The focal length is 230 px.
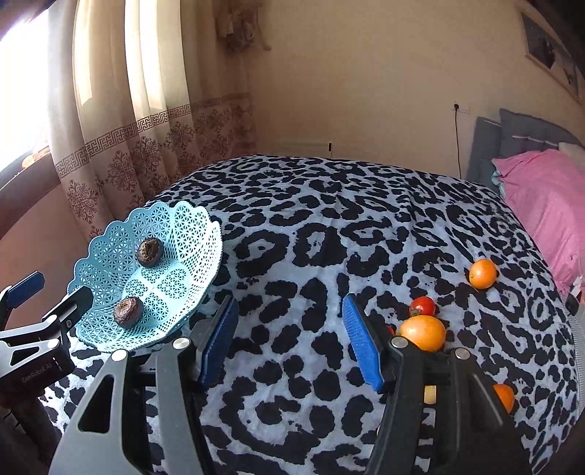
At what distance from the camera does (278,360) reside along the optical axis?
0.18 m

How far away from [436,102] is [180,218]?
5.486ft

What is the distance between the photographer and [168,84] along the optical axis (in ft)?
2.25

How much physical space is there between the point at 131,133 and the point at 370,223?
75.2 centimetres

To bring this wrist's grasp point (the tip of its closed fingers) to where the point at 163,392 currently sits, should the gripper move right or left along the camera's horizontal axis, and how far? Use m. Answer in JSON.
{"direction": "left", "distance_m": 0.038}

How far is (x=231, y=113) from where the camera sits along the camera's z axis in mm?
1288

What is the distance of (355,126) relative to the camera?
4.504ft

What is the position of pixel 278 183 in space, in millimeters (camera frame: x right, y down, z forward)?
(-22, -107, 410)

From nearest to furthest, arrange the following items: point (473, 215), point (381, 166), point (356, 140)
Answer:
point (473, 215) → point (381, 166) → point (356, 140)

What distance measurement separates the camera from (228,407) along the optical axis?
0.477 feet

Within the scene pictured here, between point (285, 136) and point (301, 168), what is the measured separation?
4.119ft

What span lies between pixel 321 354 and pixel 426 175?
1.406ft

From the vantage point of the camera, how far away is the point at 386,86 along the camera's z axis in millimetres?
1139

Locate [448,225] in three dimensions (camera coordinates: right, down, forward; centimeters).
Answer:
(24.8, -2.4, 28.9)

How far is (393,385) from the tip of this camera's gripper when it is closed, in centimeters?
7.9

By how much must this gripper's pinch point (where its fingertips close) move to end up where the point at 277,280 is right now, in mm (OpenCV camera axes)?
(-16, 7, 116)

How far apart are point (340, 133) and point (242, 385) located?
1596 millimetres

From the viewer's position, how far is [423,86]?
1.05 meters

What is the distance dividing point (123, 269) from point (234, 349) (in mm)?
203

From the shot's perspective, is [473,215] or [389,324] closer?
[389,324]

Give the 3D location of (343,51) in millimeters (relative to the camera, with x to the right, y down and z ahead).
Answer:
(345, -1245, 1058)

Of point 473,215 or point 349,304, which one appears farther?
point 473,215

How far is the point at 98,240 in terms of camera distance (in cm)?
23.0

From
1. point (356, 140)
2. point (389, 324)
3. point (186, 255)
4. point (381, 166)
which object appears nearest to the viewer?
point (389, 324)

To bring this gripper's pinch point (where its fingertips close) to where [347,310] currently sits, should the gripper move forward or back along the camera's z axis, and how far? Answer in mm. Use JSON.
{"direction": "back", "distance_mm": 21}

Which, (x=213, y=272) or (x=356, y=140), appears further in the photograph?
(x=356, y=140)

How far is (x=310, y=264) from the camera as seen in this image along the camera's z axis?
0.851 feet
